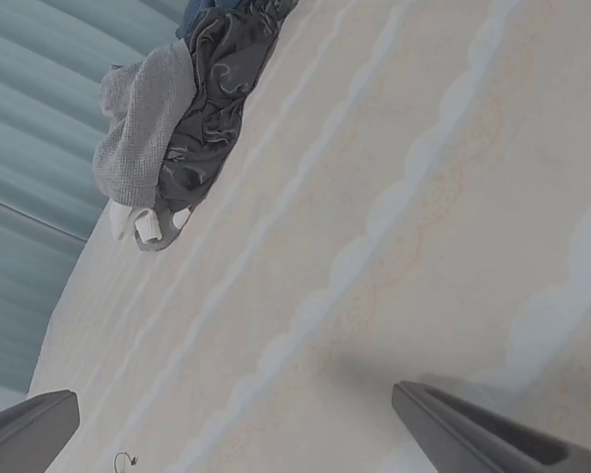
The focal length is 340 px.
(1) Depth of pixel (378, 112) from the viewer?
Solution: I'd say 17.2 centimeters.
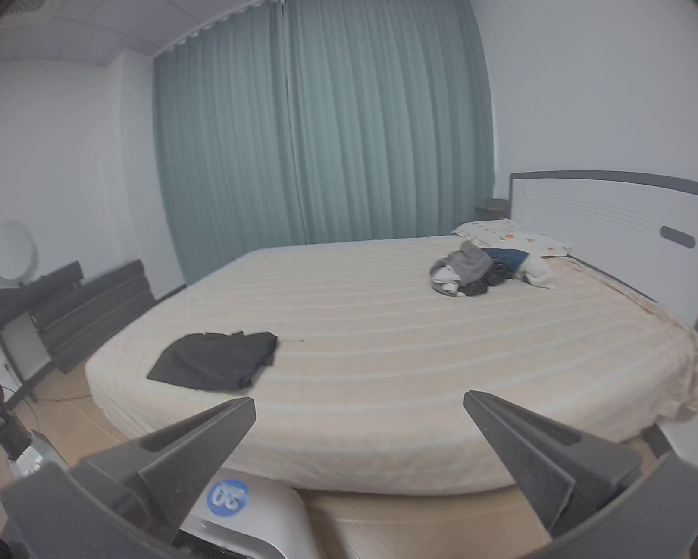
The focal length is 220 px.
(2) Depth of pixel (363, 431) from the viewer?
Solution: I'd say 31.4 centimeters.
